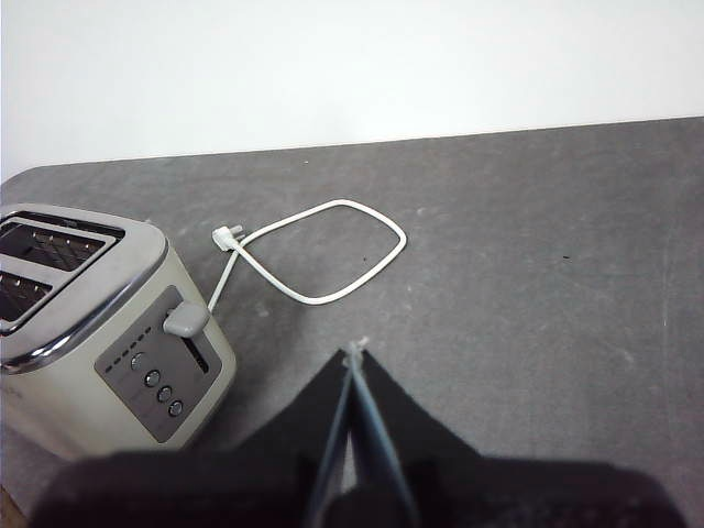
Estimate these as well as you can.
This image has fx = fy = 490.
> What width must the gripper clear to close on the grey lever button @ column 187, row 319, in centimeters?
~3.1 centimeters
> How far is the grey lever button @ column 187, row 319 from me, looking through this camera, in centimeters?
~38.2 centimeters
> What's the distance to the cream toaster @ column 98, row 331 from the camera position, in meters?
~0.339 meters
